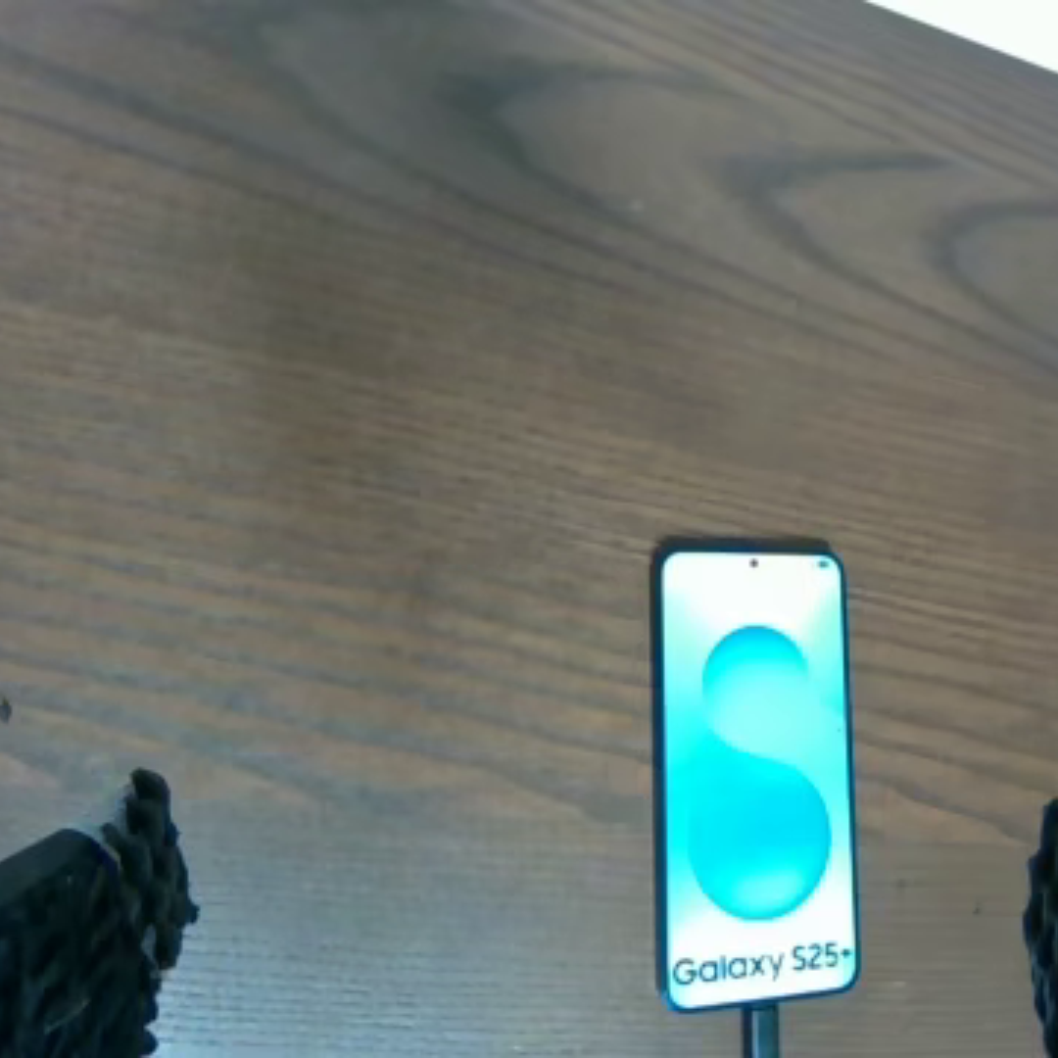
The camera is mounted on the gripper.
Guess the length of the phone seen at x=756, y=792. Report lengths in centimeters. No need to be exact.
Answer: 16
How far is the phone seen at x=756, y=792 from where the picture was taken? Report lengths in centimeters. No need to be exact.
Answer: 33
